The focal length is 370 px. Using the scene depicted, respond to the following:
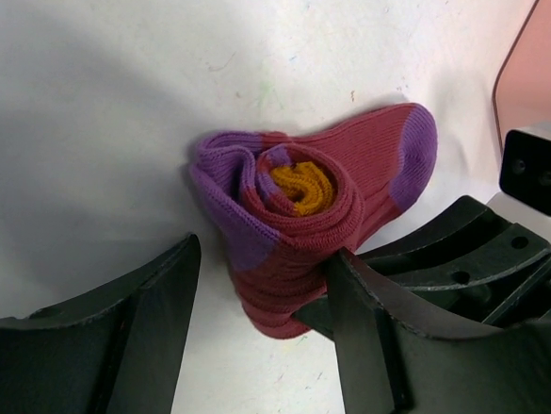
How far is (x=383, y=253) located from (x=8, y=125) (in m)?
0.17

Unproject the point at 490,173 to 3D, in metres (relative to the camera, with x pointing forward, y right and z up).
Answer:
(0.455, 0.267, 0.041)

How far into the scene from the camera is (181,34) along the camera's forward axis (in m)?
0.12

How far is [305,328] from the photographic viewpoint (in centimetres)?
17.7

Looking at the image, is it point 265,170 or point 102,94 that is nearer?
point 102,94

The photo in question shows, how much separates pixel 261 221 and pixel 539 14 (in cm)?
36.6

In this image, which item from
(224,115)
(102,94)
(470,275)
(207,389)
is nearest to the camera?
(102,94)

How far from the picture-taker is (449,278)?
0.570 feet

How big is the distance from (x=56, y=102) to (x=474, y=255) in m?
0.18

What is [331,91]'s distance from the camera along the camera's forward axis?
0.589ft

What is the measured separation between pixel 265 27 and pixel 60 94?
7.7cm

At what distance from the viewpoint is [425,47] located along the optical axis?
8.99 inches

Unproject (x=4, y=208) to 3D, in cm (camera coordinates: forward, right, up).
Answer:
(10.0, -7.4, -0.1)

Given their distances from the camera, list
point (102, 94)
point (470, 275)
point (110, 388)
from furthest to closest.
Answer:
1. point (470, 275)
2. point (102, 94)
3. point (110, 388)

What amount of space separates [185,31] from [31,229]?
77 millimetres

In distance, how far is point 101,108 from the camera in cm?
10.8

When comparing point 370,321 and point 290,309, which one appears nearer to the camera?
point 370,321

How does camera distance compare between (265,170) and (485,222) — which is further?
(485,222)

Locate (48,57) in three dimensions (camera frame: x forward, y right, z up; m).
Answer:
(0.094, -0.059, 0.039)

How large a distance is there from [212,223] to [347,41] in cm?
10.6

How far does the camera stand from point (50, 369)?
0.06 metres

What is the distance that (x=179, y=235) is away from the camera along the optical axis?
147 mm

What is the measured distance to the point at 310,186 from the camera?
0.485ft
